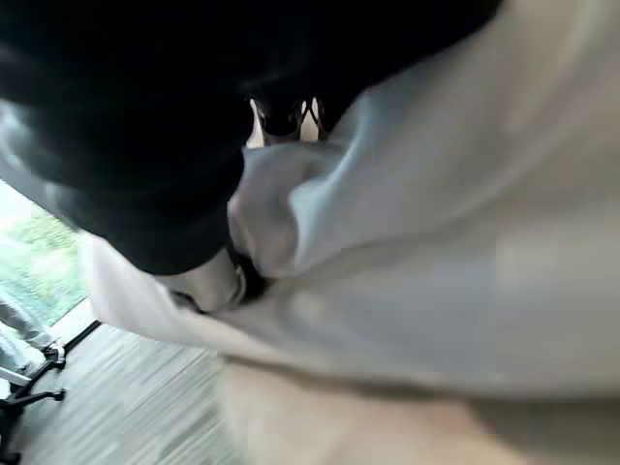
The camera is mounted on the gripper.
Checking: how far is the surface at 508,197 from my camera right now (cm)? Roughly is fine.
Answer:
About 9 cm
Say how far the surface at 450,161 is from the surface at 508,197. Report lengths in cm. Roughly is fine.
Answer:
About 2 cm
What distance is the surface at 450,161 from the camera at (cm)? Roughly is fine.
Answer:
About 9 cm
Let me know the depth of the surface at 446,140. Report lengths in cm. Roughly is fine.
Answer:
About 9 cm
Compute the norm of the vector from the surface at 446,140 to the surface at 610,223. Report lengths in cm. Roughly is fine.
Answer:
About 5 cm
how far is the surface at 101,132 from the surface at 542,32 in real life
Report lengths in cm. Roughly is fine.
Answer:
About 12 cm
What is the distance between the camera and the surface at 578,230 (cm)? Roughly is fine.
Answer:
About 8 cm
Let me know the depth of the surface at 610,223. Report lengths in cm. Roughly is fine.
Answer:
About 8 cm
